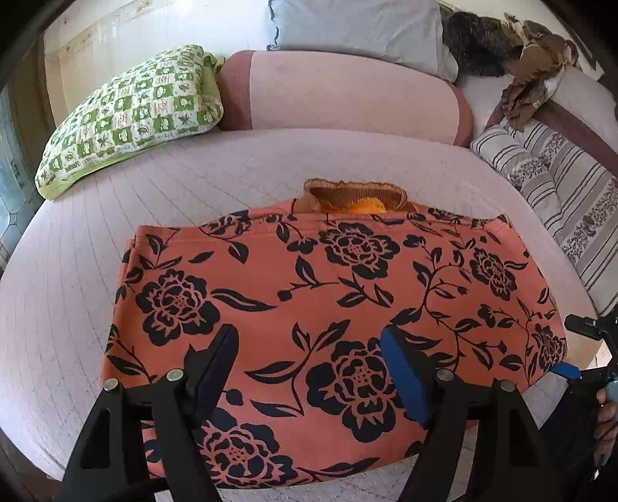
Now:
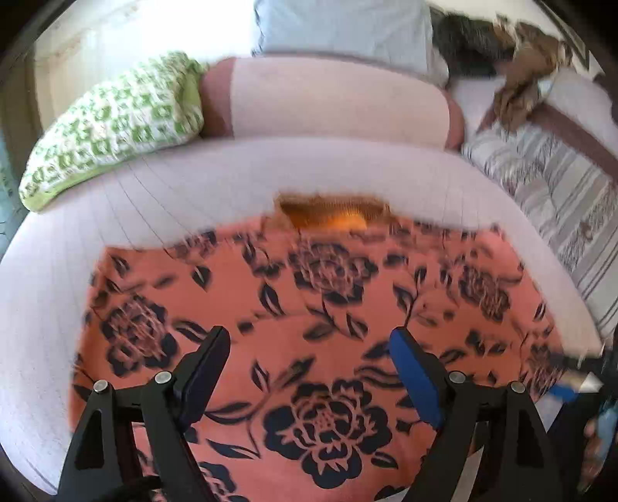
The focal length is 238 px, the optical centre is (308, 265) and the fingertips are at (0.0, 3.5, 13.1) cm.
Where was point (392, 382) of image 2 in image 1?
[419, 343]
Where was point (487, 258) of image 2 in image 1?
[495, 244]
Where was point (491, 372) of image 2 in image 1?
[502, 342]
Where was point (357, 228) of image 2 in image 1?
[378, 212]
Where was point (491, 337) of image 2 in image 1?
[500, 312]
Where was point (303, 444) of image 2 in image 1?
[343, 399]
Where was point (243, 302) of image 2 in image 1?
[280, 273]
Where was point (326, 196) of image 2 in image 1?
[349, 182]
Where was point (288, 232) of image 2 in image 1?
[316, 213]
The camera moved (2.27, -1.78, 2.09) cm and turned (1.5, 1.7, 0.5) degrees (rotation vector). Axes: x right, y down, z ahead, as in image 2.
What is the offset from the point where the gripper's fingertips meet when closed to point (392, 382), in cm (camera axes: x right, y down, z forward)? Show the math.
In image 1: (419, 343)
Lens distortion: too large to triangulate
Estimated depth ≈ 14.8 cm
Right of the camera ≈ 6.0 cm
Down from the camera ≈ 8.4 cm
From the fingertips = (right, down, depth) - fingertips = (6.0, 8.4, 14.8) - (0.0, 3.5, 13.1) = (6.0, 4.9, 1.7) cm
Between the fingers? no
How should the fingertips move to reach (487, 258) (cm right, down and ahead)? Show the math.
In image 1: (495, 244)
Lens distortion: too large to triangulate
Estimated depth ≈ 23.9 cm
Right of the camera ≈ 22.6 cm
Down from the camera ≈ -0.8 cm
From the fingertips = (right, down, depth) - fingertips = (22.6, -0.8, 23.9) - (0.0, 3.5, 13.1) = (22.6, -4.3, 10.8) cm
Between the fingers? no
